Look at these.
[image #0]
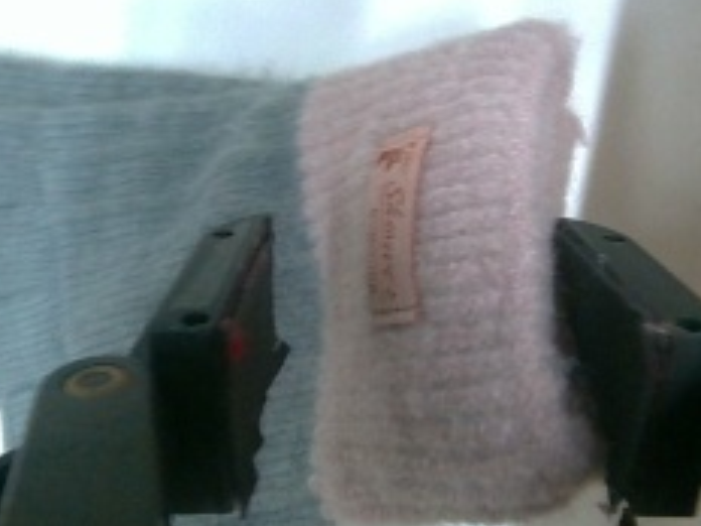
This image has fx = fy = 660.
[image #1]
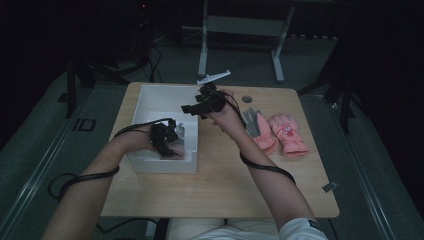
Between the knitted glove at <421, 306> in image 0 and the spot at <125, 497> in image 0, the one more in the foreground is the spot at <125, 497> in image 0.
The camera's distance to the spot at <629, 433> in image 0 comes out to 8 centimetres.
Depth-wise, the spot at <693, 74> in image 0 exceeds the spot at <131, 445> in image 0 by 9 centimetres.
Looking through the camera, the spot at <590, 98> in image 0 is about 15 centimetres away.
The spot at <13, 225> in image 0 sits 16 centimetres from the camera.
